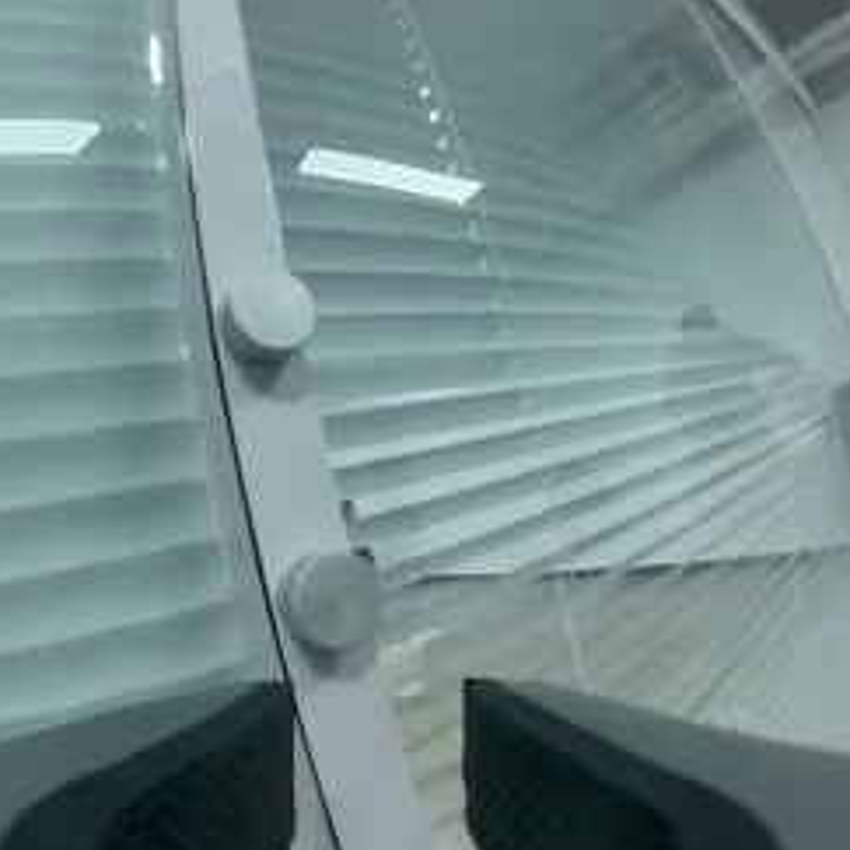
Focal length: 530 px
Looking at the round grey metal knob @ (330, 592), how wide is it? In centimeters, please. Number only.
3.0
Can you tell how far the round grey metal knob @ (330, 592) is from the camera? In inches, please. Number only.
6.1
